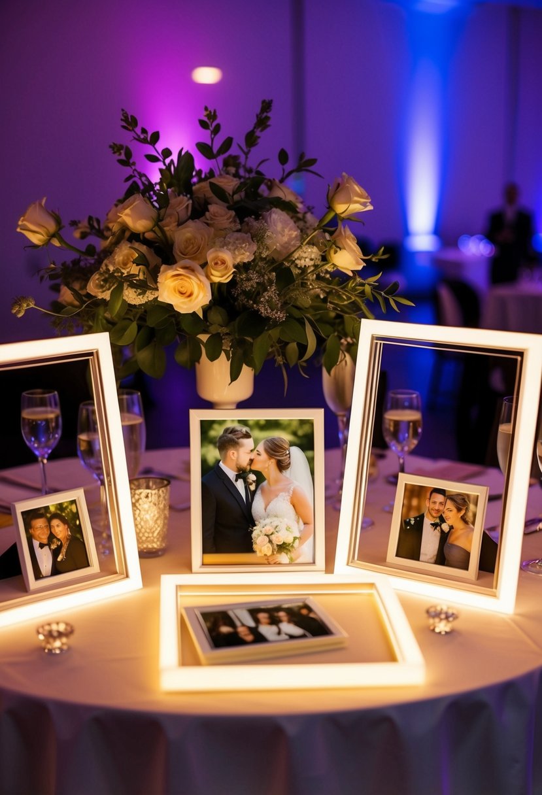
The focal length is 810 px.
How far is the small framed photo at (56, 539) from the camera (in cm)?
145.2
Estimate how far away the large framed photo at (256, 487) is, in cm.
151.9
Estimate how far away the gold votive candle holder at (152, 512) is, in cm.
163.0
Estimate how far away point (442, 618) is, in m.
1.351
